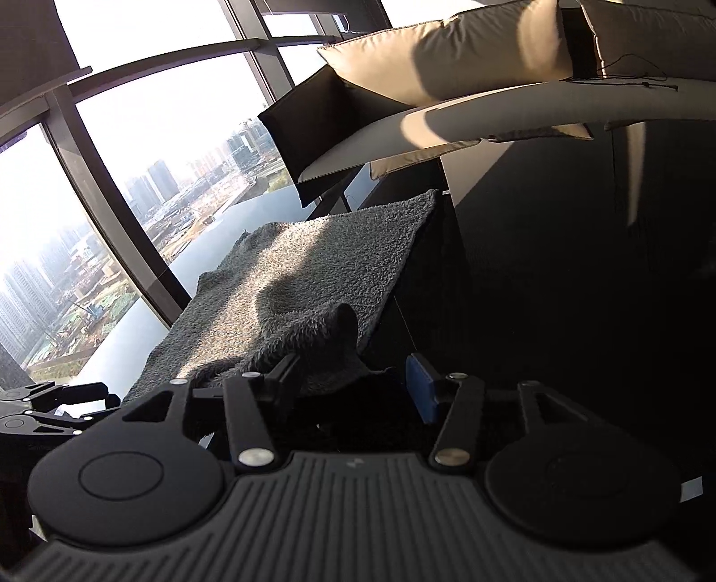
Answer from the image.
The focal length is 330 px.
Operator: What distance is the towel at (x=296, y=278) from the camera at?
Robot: 288 millimetres
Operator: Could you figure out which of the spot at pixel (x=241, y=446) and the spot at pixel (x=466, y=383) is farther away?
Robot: The spot at pixel (x=466, y=383)
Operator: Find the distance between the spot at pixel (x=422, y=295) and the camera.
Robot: 221 millimetres
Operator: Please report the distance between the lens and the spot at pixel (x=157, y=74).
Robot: 1183 millimetres
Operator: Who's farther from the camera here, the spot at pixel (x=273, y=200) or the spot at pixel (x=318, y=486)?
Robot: The spot at pixel (x=273, y=200)
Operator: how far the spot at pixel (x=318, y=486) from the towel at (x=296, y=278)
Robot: 246 millimetres
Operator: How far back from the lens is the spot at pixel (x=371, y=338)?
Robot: 202 millimetres
